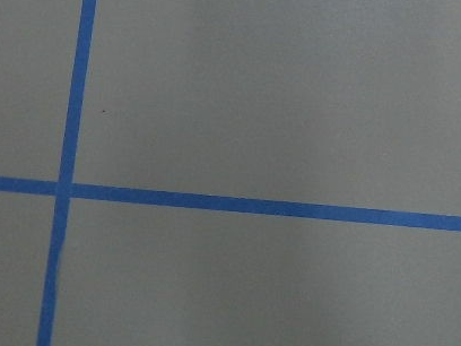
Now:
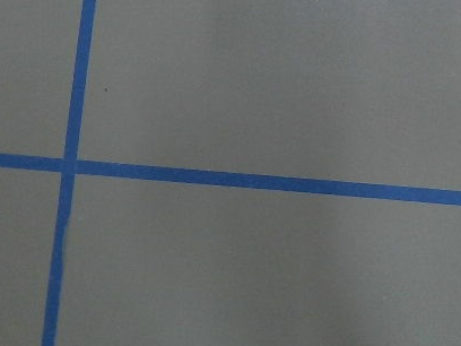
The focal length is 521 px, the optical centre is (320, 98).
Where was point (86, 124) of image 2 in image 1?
[82, 146]
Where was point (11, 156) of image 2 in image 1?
[3, 179]
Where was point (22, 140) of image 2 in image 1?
[14, 162]
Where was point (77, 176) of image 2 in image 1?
[72, 200]
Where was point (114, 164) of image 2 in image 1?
[111, 188]
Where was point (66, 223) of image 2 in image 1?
[60, 248]
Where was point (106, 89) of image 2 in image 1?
[103, 110]
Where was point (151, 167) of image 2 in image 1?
[150, 191]
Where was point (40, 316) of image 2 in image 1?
[32, 344]
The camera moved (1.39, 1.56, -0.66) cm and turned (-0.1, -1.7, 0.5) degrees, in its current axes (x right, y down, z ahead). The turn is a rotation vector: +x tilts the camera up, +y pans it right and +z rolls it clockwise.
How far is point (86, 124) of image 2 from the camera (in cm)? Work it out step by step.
Match in image 1: (82, 146)
Lens distortion: small
Without the rotation = (82, 146) rotated by (0.1, 1.7, -0.5) degrees = (101, 146)
Parallax in y = 146 − 124 = 22 px
Pixels from centre = 146 − 98 = 48 px
Depth = (focal length × move down − pixels from centre × move ahead) / parallax = (521 × 1.56 − 48 × (-0.66)) / 22 = (812.76 − (-31.68)) / 22 = 844.44 / 22 = 38.4 cm
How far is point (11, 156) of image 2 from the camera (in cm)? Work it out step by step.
Match in image 1: (3, 179)
Lens distortion: small
Without the rotation = (3, 179) rotated by (0.1, 1.7, -0.5) degrees = (25, 179)
Parallax in y = 179 − 156 = 23 px
Pixels from centre = 179 − 98 = 81 px
Depth = (focal length × move down − pixels from centre × move ahead) / parallax = (521 × 1.56 − 81 × (-0.66)) / 23 = (812.76 − (-53.46)) / 23 = 866.22 / 23 = 37.7 cm
